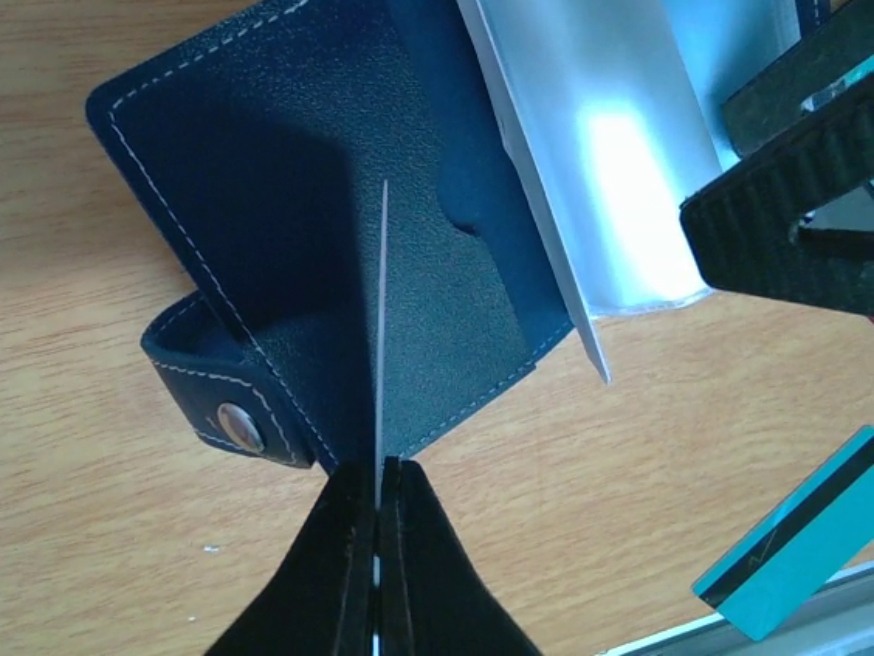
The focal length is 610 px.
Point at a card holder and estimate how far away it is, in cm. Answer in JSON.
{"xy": [256, 137], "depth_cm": 11.2}
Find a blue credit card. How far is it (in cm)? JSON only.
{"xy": [820, 528], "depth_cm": 22.2}
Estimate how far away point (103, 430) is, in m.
0.145
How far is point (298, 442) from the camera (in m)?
0.118
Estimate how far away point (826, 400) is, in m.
0.199
